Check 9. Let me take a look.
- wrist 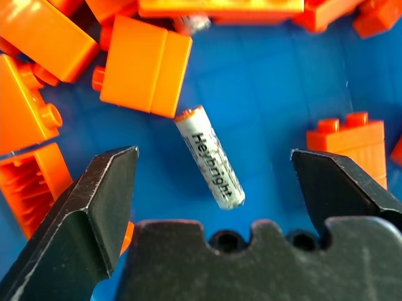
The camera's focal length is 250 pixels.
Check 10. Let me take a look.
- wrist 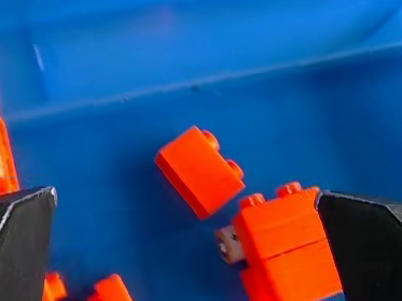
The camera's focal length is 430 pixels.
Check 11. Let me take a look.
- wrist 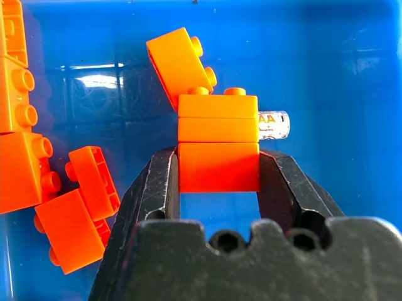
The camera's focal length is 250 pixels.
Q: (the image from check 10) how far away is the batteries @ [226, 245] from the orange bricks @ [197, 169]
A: 3.1 centimeters.
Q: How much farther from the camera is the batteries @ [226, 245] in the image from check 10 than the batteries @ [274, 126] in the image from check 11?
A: 4.5 centimeters.
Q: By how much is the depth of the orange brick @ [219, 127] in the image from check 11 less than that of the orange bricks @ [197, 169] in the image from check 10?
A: 5.9 centimeters.
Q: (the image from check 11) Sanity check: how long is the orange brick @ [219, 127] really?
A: 3.1 centimeters.
